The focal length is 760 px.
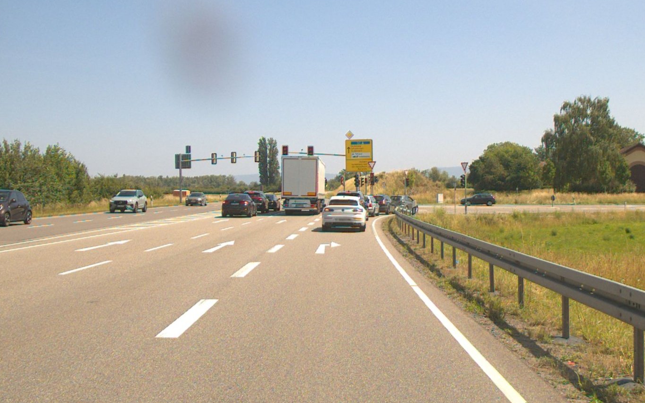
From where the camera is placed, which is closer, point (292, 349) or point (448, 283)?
point (292, 349)

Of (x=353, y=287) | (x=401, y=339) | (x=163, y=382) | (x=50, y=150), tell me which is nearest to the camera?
(x=163, y=382)

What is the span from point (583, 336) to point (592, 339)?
0.19 metres

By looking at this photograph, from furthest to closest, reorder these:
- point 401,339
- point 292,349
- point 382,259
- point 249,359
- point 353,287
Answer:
1. point 382,259
2. point 353,287
3. point 401,339
4. point 292,349
5. point 249,359

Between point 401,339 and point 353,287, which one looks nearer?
point 401,339

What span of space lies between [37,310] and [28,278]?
13.4 ft

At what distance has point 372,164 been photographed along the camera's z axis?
72045 mm

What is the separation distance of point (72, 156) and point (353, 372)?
5642cm

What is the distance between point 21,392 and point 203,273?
28.6ft

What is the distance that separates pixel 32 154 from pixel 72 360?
165 feet

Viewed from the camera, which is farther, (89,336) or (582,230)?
(582,230)

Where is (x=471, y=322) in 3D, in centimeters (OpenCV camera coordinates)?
(181, 140, 919)

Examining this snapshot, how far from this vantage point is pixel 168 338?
26.6ft

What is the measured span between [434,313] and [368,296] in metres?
1.76

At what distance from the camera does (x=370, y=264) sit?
661 inches

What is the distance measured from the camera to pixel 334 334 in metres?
8.47

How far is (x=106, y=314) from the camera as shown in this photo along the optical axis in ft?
32.3

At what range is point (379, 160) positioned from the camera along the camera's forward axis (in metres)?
72.3

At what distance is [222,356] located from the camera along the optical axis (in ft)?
23.8

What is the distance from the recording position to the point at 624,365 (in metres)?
7.03

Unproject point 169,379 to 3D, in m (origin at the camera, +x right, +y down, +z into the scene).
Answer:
(-1.27, 1.41, 6.37)

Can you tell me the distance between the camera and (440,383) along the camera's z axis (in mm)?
6228

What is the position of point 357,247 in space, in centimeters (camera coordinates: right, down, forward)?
(102, 128, 2226)
